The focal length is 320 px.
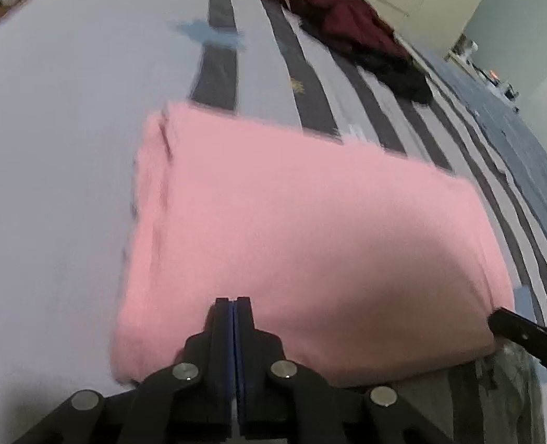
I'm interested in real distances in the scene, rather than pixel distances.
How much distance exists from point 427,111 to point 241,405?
0.547 metres

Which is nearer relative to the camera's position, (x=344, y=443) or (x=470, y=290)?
(x=344, y=443)

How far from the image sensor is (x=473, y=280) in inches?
8.39

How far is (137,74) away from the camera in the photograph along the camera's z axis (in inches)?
10.02

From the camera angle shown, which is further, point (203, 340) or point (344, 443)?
point (203, 340)

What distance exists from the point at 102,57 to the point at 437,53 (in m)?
1.983

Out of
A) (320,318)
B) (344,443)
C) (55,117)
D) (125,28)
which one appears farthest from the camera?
(125,28)

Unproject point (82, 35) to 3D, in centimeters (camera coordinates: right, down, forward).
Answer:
(-20.7, -21.5, 27.2)

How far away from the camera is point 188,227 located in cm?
15.6

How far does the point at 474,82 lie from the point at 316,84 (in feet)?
3.869

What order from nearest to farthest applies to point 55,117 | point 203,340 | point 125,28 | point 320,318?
1. point 203,340
2. point 320,318
3. point 55,117
4. point 125,28

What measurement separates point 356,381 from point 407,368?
37mm

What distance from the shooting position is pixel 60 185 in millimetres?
163

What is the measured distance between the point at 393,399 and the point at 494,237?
0.904 feet

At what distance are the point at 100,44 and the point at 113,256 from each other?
0.260 meters

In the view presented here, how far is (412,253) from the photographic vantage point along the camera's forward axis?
20.2 centimetres

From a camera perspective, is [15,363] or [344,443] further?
[15,363]

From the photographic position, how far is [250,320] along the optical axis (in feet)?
0.326

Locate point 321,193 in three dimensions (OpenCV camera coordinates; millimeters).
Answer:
(31, -18, 203)

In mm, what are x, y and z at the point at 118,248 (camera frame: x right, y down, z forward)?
(-82, 14, 156)

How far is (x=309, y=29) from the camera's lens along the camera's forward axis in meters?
0.486

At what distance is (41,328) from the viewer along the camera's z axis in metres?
0.116

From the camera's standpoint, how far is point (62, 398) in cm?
10.3
